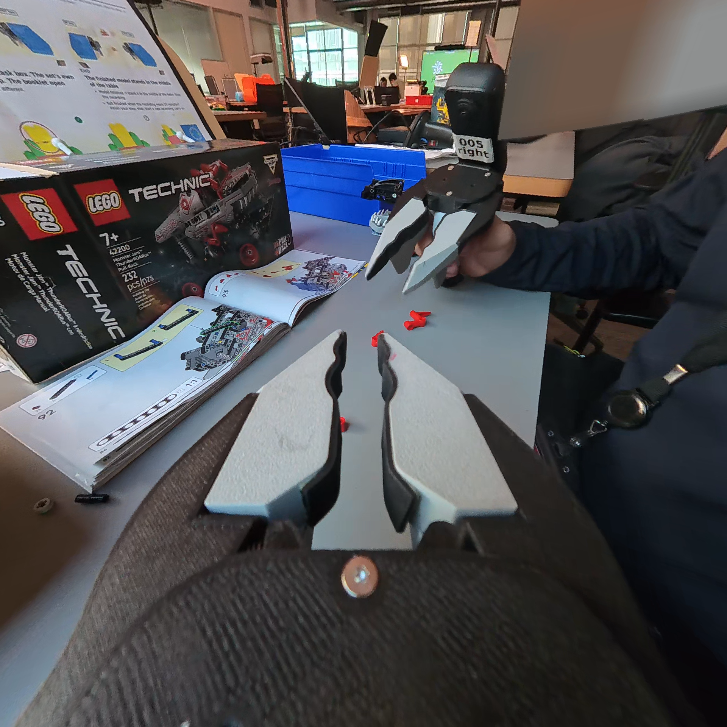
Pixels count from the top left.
How much farther off is the blue bin @ (346, 177) than the black set box @ (138, 244)?
A. 258 millimeters
B. 1038 millimeters
C. 517 millimeters
Answer: A. 258 millimeters
How much farther off is the point at (392, 278) than the point at (568, 582)?
A. 49 millimeters
B. 94 millimeters
C. 184 millimeters
D. 357 millimeters
Answer: D. 357 millimeters
How much farther off is the open instruction booklet @ (157, 373) than the point at (155, 412)?
A. 38 millimeters
B. 58 millimeters
Answer: A. 38 millimeters
quick q: the point at (30, 331) under 500 millimeters from the cam?
A. No
B. Yes
Answer: B. Yes
Which is nearer to us in this shot, the point at (23, 649) or the point at (357, 399)?
A. the point at (357, 399)
B. the point at (23, 649)
Answer: B. the point at (23, 649)
Is the point at (31, 202) less than 480 millimeters out from the lens?
A. Yes
B. No
Answer: A. Yes
